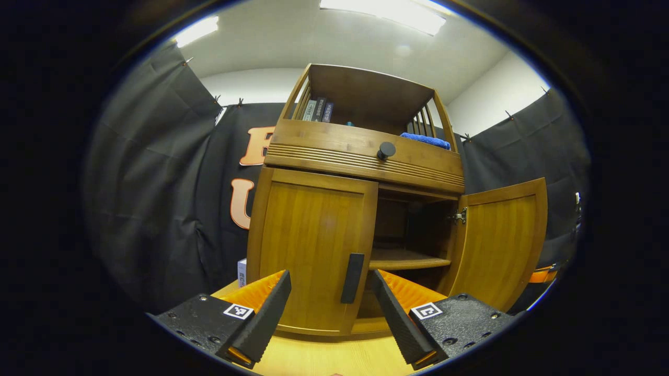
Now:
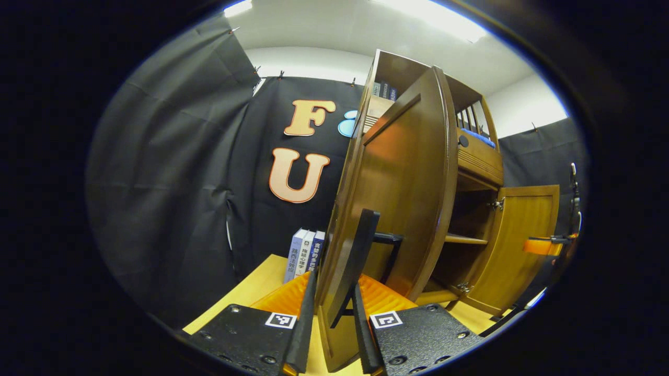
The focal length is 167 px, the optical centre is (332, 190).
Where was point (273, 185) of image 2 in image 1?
[233, 215]
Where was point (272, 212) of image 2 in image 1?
[236, 240]
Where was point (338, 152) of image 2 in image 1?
hidden
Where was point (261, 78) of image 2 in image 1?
[223, 107]
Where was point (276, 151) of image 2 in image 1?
[234, 182]
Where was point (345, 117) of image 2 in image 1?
hidden
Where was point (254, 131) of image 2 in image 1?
[215, 163]
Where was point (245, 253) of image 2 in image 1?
[220, 275]
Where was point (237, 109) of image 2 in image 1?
[199, 142]
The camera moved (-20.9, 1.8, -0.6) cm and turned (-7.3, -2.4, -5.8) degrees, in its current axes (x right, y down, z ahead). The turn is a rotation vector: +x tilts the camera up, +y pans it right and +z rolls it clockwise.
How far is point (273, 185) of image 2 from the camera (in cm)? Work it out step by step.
Same point in image 1: (233, 215)
Lens distortion: too large to triangulate
Estimated depth ≈ 87.4 cm
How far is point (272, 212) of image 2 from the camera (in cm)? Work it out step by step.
Same point in image 1: (236, 240)
Lens distortion: too large to triangulate
Estimated depth ≈ 88.0 cm
